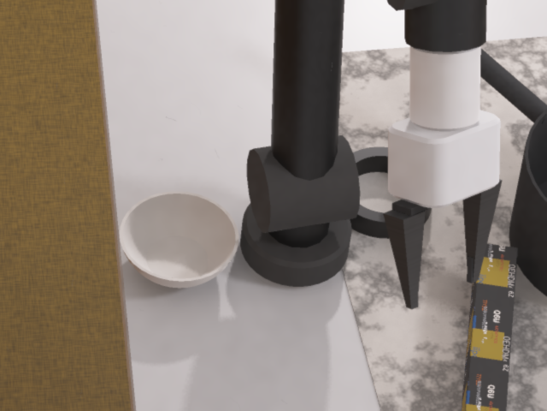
### What depth does the camera see the bowl at (179, 238) at? Report lengths in meters. Leave out the unit.
2.2

### In terms of distance to the camera, which is greater: point (38, 406) or point (389, 72)?
point (38, 406)

### What is the distance between the camera and point (107, 206)? Report lengths in meters. Leave out the unit.
3.4

### Now find how far point (491, 379) is from point (389, 72). Report lengths in meters. Leave out the unit.
0.4

### What depth would a depth sensor at the camera report for point (491, 379)? Report lengths in meters. Leave out the unit.
2.1

